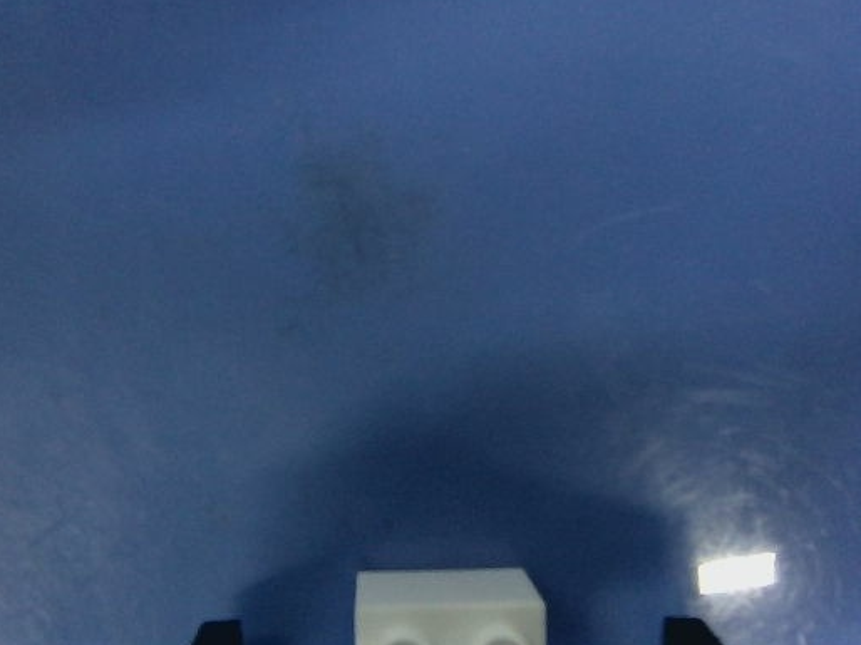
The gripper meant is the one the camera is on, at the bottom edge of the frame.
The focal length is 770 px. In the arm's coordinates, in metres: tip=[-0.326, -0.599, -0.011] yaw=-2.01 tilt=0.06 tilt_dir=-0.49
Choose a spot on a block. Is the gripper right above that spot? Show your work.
Block: pixel (449, 642)
Going straight down, the gripper lands at: (456, 637)
Offset right in the image: about -0.003 m
Offset up in the image: about 0.012 m
Image right, in the arm's axes = (cos(yaw), sin(yaw)) = (cos(-2.01), sin(-2.01)) = (-0.425, -0.905)
Image up, in the arm's axes = (-sin(yaw), cos(yaw)) = (0.905, -0.425)
Move = offset right * image right + offset up * image up = -0.003 * (-0.425, -0.905) + 0.012 * (0.905, -0.425) = (0.012, -0.002) m
Target = tip + move = (-0.326, -0.599) + (0.012, -0.002) = (-0.314, -0.601) m
Length of the move = sqrt(0.012^2 + (-0.002)^2) = 0.012 m
Lined up (within 0.02 m)? 0.012 < 0.02, so yes
